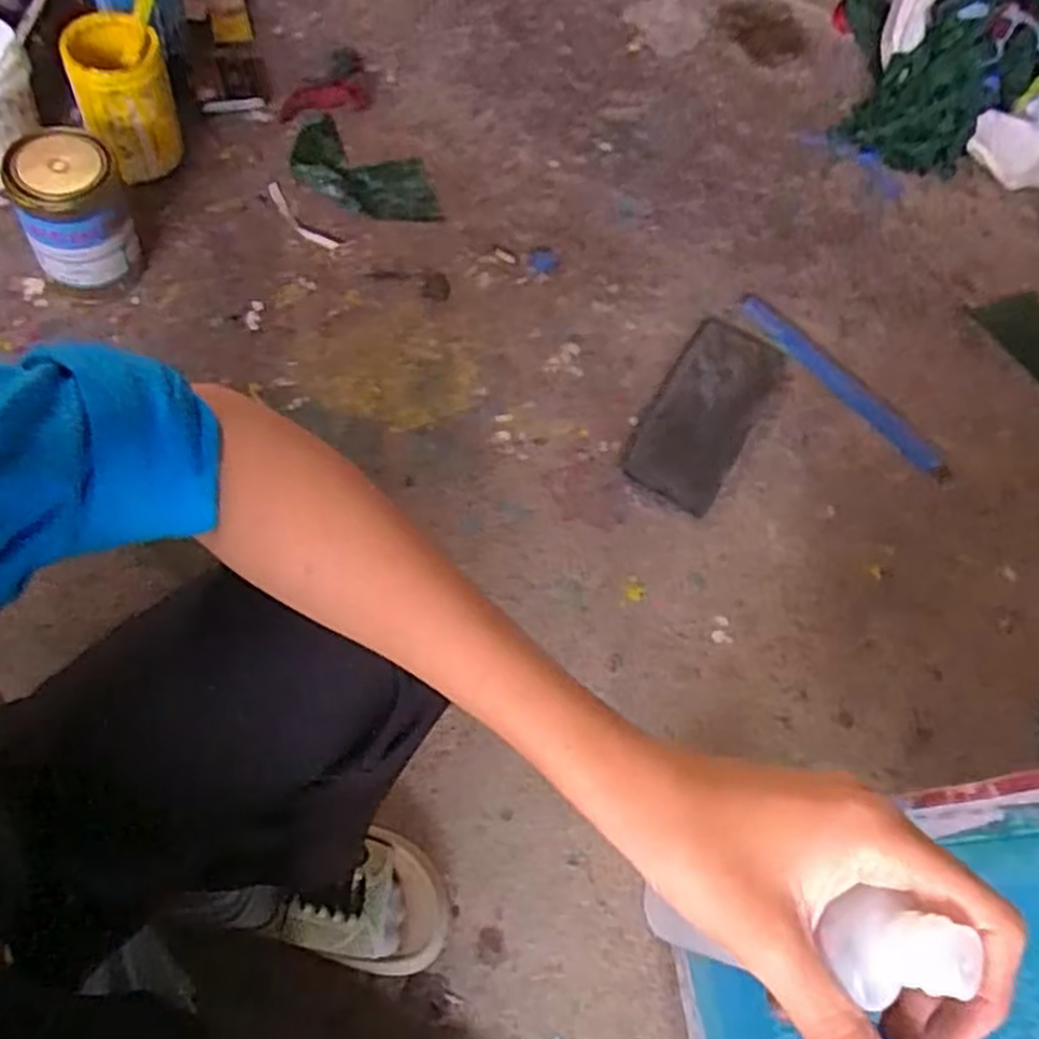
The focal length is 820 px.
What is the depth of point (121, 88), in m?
0.87
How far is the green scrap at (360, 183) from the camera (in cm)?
98.8
